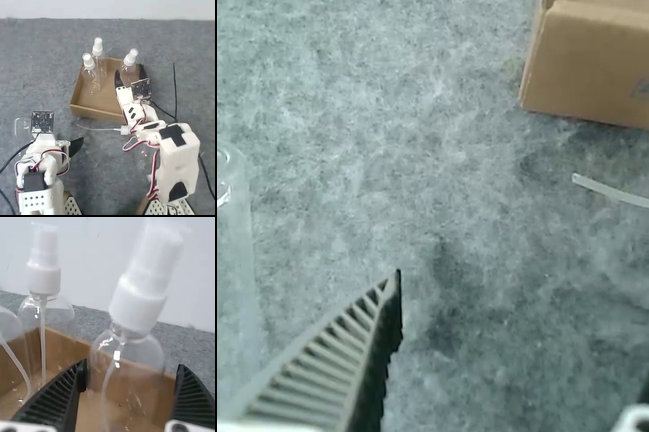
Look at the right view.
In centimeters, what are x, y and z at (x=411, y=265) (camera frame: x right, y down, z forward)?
(-0.7, 1.6, 14.9)

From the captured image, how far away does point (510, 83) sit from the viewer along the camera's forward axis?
158mm

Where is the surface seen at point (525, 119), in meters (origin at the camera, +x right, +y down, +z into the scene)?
(0.032, -0.033, 0.155)

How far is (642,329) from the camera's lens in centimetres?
13.5

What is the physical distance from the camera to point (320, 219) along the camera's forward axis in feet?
0.514

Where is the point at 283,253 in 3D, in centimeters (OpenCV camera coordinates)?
(-5.1, 1.3, 15.6)

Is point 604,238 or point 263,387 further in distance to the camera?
point 604,238

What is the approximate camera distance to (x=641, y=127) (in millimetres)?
144

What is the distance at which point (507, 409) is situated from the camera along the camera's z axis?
0.136 metres

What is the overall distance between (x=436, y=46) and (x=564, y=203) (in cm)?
7.4

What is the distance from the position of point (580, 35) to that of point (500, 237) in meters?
0.065

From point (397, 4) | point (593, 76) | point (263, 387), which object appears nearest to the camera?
point (263, 387)

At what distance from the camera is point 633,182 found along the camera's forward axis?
145mm

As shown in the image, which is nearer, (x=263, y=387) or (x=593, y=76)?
(x=263, y=387)

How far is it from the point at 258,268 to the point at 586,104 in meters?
0.120

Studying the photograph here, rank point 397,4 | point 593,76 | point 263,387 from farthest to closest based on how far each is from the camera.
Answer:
point 397,4, point 593,76, point 263,387

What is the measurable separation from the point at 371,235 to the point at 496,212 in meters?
0.043

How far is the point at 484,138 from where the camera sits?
15.5 cm

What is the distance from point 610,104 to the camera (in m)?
0.136

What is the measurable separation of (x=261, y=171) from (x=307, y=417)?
10.3 centimetres

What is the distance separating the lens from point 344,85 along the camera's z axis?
0.166m

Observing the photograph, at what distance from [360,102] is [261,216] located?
2.08 inches
